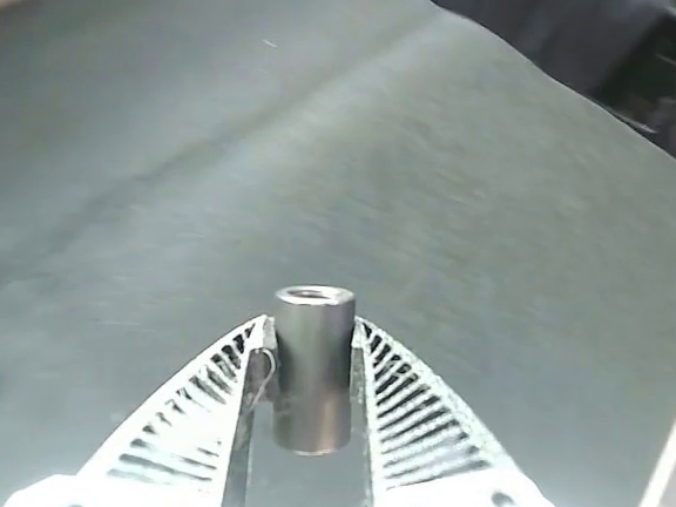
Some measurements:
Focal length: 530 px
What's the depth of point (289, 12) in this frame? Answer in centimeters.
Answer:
44 cm
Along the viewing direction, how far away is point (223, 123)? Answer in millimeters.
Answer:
356 mm
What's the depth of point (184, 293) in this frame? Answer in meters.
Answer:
0.28 m
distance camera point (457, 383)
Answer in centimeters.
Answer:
28 cm
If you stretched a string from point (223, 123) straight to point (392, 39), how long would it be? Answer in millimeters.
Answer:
182 mm
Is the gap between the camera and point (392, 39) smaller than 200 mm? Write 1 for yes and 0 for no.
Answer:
0
